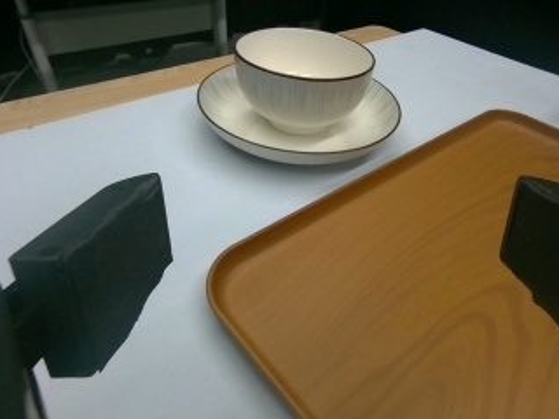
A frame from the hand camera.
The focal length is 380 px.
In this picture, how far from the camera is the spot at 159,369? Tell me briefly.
Measured from the camera, the spot at 159,369 is 7.2 inches away.

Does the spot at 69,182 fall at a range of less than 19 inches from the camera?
yep

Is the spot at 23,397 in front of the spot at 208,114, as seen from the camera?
yep

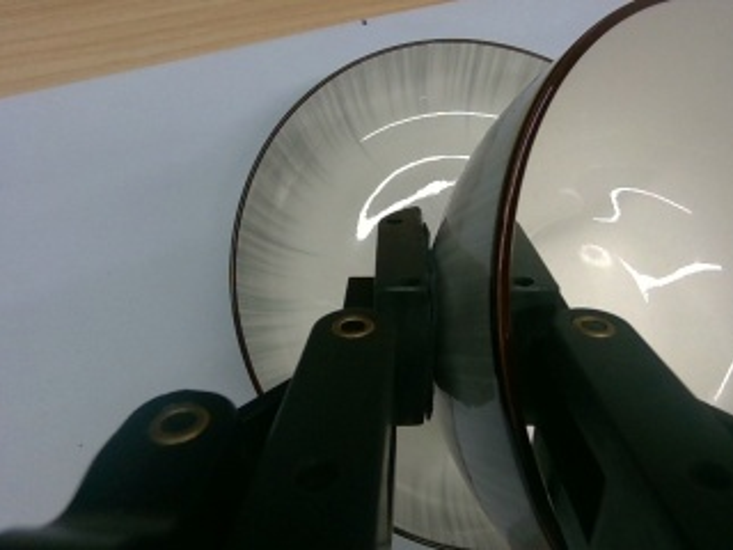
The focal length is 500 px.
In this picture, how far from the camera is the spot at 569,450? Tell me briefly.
Measured from the camera, the spot at 569,450 is 2.5 inches away.

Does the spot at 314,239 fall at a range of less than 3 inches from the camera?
nope

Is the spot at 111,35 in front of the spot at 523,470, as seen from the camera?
nope

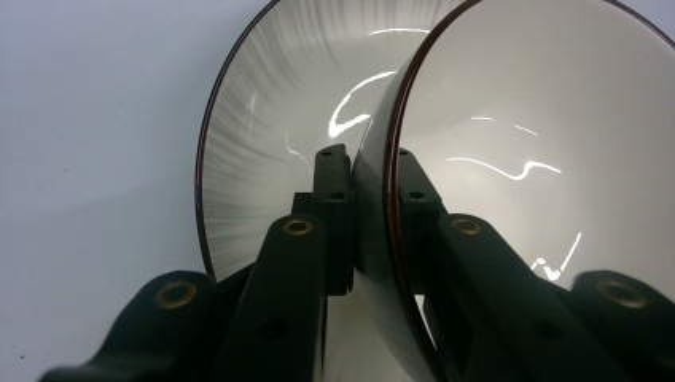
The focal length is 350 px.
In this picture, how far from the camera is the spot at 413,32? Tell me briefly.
Measured from the camera, the spot at 413,32 is 5.6 inches away.

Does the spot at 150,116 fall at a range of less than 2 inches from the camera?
nope

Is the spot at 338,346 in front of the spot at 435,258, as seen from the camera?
nope

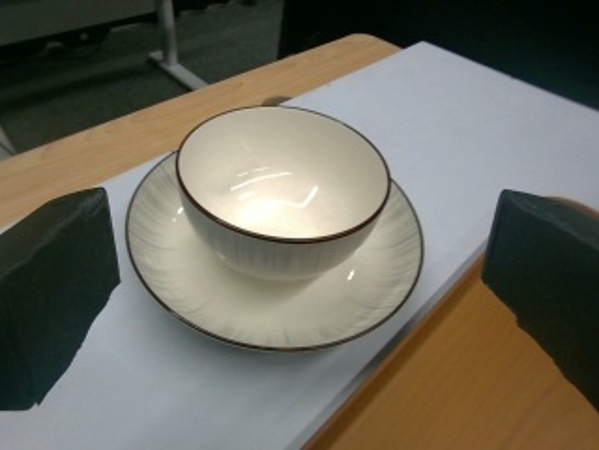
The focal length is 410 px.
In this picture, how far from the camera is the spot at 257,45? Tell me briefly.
Measured from the camera, the spot at 257,45 is 79.2 inches away.

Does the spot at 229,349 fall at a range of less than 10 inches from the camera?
yep

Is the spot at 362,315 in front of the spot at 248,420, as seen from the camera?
nope

